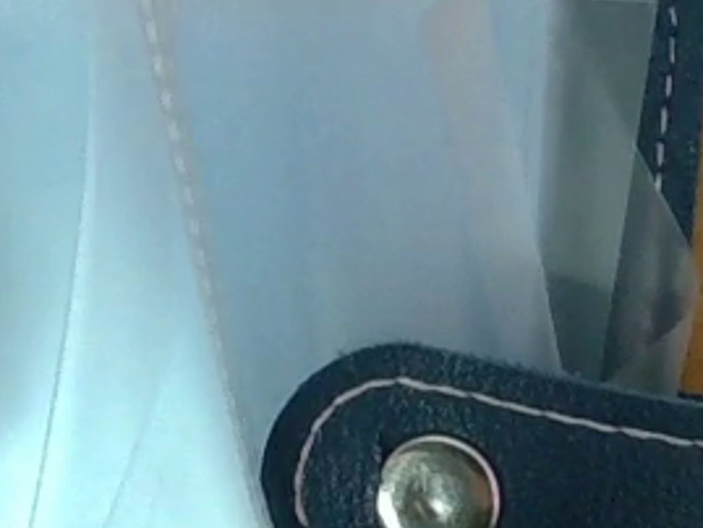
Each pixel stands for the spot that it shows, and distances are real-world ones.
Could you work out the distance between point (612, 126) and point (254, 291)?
0.033 m

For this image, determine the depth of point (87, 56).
0.090 m

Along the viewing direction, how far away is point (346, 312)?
0.084 m

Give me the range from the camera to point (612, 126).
0.085 m

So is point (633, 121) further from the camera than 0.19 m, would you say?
no

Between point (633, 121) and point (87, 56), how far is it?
0.046 m

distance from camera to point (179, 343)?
0.088 m

